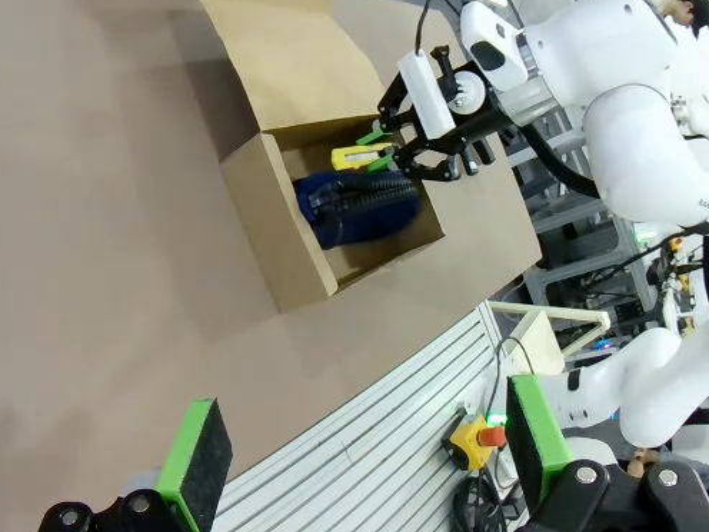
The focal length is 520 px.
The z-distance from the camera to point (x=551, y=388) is 93.4cm.
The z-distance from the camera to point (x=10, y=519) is 31.8cm.
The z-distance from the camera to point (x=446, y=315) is 78.6cm.
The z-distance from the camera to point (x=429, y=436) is 89.1cm.
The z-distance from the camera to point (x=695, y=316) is 226.0cm.
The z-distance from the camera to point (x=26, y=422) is 35.4cm.
